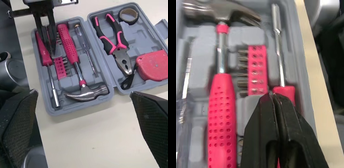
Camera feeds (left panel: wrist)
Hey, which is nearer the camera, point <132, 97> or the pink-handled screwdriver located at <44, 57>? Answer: Point <132, 97>.
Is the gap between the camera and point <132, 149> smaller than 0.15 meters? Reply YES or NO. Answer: NO.
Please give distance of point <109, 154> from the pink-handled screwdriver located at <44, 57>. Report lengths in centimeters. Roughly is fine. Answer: About 21 centimeters.
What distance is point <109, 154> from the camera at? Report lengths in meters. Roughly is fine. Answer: About 0.21 meters.
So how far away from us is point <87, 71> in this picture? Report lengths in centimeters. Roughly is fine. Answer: About 25 centimeters.
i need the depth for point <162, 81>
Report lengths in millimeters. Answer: About 243 millimeters.
